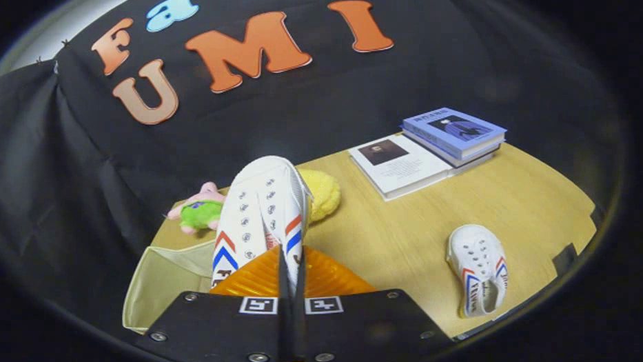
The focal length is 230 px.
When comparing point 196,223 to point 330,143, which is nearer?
point 196,223

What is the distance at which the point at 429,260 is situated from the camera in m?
0.32

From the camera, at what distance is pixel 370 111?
0.79 m

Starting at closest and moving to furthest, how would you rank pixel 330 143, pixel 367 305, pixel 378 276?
pixel 367 305 → pixel 378 276 → pixel 330 143

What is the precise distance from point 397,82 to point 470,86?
37.8 cm

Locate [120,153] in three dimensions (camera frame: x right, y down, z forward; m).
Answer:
(-0.876, -0.126, 0.699)

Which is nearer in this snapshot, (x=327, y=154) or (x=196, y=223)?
(x=196, y=223)

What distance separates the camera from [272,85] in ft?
2.23

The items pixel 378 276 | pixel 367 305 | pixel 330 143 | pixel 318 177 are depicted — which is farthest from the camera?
pixel 330 143

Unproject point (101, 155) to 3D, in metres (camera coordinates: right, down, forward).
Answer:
(-1.012, -0.118, 0.669)

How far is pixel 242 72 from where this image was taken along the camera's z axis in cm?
63.1

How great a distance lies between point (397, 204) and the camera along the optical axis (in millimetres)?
460

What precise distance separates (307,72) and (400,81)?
0.35 m

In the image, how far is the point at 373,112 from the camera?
2.610ft

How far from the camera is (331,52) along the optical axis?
25.05 inches

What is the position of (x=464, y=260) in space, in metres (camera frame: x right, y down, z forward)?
(0.201, 0.127, 0.250)

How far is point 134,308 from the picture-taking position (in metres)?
0.21

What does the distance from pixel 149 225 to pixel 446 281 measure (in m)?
1.26

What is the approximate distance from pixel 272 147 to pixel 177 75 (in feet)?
1.56

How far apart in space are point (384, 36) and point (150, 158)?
1075 millimetres

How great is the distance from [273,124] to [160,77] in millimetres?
478

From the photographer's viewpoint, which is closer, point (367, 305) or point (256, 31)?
point (367, 305)

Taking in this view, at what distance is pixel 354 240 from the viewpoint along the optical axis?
41.1 cm
